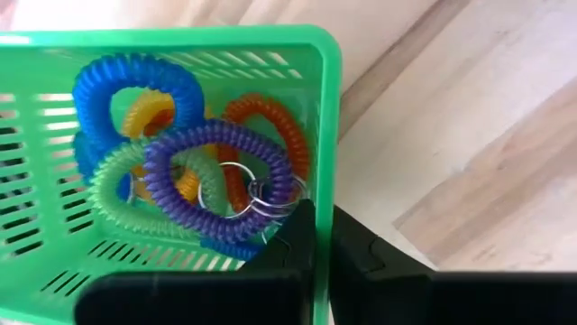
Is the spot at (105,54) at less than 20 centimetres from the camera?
yes

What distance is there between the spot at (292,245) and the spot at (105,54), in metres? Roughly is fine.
0.08 metres

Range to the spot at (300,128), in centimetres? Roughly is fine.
12 centimetres

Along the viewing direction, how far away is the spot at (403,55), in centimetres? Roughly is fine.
11 centimetres

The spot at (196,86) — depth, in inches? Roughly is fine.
4 inches

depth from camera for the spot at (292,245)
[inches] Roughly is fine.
3 inches

